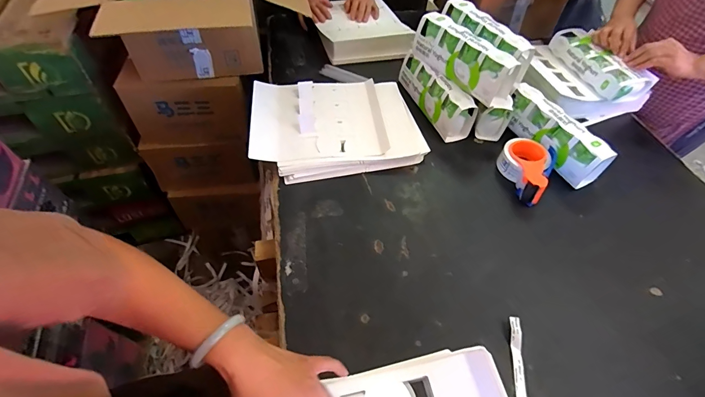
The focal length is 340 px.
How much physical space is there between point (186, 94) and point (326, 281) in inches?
27.01

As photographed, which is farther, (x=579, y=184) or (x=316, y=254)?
(x=579, y=184)

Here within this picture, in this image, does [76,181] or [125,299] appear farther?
[76,181]

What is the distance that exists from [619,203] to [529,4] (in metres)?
0.676

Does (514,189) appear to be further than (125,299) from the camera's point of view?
Yes

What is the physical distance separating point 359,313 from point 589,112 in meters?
0.803

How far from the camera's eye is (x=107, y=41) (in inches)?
38.71

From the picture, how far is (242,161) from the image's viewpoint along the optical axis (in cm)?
115.0

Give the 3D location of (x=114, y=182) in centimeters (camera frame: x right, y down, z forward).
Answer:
(-82.4, -5.5, 119.1)

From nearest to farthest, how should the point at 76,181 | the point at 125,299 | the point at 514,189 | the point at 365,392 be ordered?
1. the point at 125,299
2. the point at 365,392
3. the point at 514,189
4. the point at 76,181

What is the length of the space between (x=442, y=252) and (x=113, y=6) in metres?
0.860

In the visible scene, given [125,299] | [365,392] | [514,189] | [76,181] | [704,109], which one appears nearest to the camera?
[125,299]

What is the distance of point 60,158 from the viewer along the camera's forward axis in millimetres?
1119

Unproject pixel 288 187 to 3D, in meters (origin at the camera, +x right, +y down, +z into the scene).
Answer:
(-0.136, -0.024, 0.734)

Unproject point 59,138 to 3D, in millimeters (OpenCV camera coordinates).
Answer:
(-889, -182, 1042)

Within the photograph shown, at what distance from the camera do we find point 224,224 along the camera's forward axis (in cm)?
145.9

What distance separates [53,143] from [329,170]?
92.8 cm

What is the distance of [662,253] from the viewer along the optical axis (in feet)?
2.194

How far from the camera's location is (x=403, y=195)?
0.725m

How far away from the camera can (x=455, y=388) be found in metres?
0.425

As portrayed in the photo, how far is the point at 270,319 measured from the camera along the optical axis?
27.50 inches

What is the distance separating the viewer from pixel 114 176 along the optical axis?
117.0 cm

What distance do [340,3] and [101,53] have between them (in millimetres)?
736
